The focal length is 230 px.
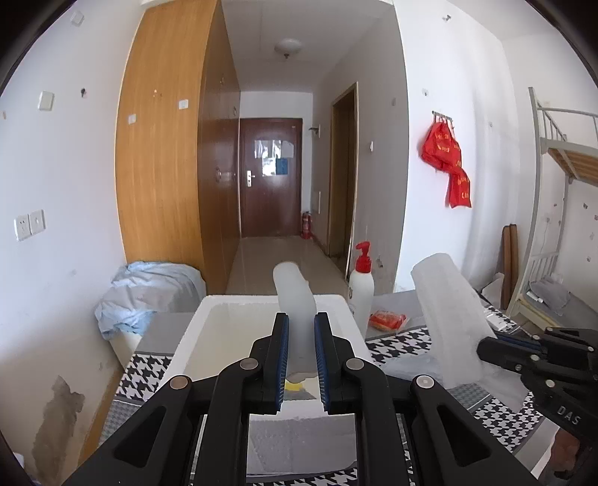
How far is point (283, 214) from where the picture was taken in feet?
12.66

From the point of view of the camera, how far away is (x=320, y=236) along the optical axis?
335.3 cm

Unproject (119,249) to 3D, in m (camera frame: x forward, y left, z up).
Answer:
(1.143, 1.171, 0.073)

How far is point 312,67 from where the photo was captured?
2.22m

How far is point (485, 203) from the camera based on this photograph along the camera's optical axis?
1.44 metres

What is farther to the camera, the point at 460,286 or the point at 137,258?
the point at 137,258

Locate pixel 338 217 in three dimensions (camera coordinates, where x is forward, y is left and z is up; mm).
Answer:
(2849, -472, 548)

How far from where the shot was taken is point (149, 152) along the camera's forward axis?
104.0cm

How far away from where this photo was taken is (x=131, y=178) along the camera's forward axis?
106.6 centimetres

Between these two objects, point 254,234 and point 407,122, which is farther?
point 254,234

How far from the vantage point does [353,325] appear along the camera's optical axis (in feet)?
0.76

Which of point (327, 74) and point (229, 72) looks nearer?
point (229, 72)

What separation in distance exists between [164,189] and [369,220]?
1.56 m

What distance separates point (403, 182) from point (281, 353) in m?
1.50

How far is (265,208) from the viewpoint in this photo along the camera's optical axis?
12.355 ft

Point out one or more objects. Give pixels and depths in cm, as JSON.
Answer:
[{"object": "open white foam box", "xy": [194, 329], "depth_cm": 21.4}]

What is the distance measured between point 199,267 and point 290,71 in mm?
2830

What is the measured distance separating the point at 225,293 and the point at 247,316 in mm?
1900
